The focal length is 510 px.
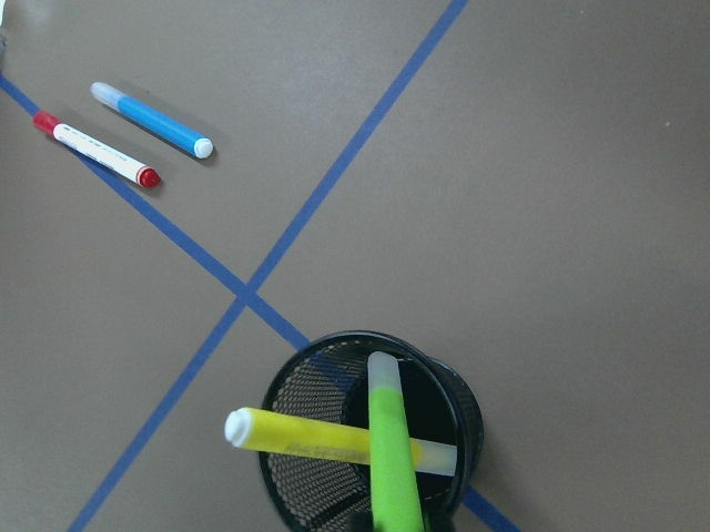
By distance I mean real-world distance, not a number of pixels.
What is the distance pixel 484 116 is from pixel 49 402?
0.369 meters

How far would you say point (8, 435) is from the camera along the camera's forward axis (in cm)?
38.6

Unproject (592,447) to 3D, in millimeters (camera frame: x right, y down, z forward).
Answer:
(121, 93, 260)

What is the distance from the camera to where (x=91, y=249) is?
1.309 ft

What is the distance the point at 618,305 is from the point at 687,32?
16.2cm

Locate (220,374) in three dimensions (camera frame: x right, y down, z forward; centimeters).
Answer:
(-8.9, 7.3, 33.9)

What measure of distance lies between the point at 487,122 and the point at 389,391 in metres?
0.194

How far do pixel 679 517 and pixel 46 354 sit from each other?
42.1 centimetres

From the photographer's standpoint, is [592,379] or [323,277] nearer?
[592,379]

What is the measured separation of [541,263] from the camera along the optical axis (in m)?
0.288

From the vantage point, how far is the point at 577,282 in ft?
0.917

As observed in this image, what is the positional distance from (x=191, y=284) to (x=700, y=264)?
31.0cm

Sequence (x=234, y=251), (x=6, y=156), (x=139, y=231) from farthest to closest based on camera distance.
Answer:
(x=6, y=156) → (x=139, y=231) → (x=234, y=251)

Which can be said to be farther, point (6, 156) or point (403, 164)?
point (6, 156)

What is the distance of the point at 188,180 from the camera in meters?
0.383

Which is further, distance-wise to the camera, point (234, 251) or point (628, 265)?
point (234, 251)

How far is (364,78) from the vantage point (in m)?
0.353

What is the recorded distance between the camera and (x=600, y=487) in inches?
10.07

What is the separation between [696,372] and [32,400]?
1.431 feet

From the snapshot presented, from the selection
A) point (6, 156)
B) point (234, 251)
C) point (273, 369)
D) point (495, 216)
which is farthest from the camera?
point (6, 156)

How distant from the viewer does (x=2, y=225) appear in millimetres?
438

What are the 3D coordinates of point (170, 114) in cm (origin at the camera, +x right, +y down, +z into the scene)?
(-14.6, -11.8, 40.3)

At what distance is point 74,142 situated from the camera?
41.3 centimetres
